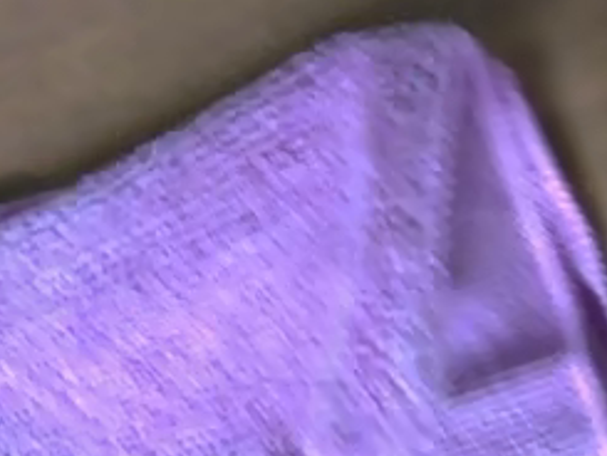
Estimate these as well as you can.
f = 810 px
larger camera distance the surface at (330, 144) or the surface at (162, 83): surface at (162, 83)
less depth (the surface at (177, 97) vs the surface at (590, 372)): surface at (590, 372)
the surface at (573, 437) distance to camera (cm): 15.6
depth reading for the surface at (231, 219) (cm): 15.7
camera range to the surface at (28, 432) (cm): 18.8
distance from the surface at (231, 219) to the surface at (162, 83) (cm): 5.5
